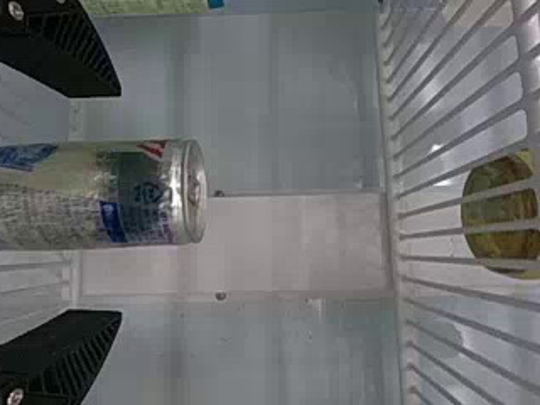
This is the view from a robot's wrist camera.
Tell me how far into the scene the can at (78,194) sits, measured from the camera. No need to be exact. -> Depth: 0.16 metres.
Any idea how far point (118,353) is from point (351,172)? No need to be exact. -> roughly 0.26 metres
